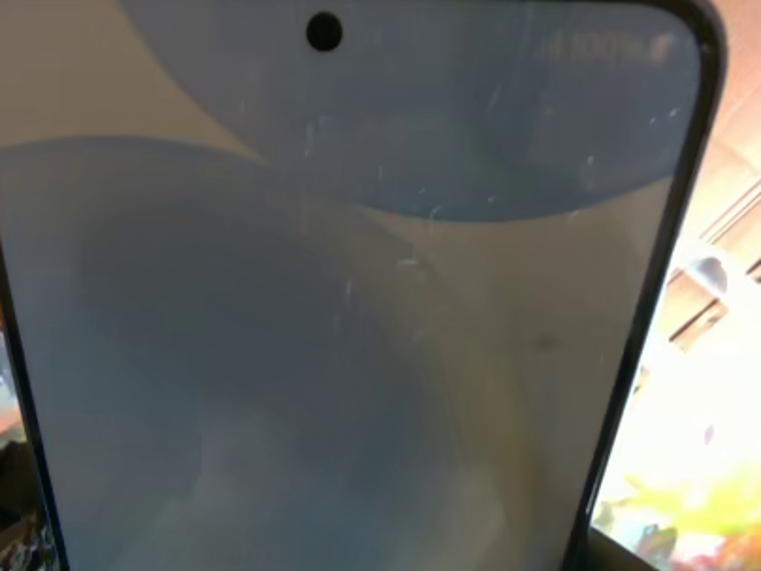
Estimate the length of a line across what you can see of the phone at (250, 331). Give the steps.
Real size ≈ 7.4 cm
Edge pixels: (6, 331), (645, 331)
Size in the image = 645 − 6 = 639 px
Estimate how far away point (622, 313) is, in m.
0.07
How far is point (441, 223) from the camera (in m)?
0.07
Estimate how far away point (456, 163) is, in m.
0.06
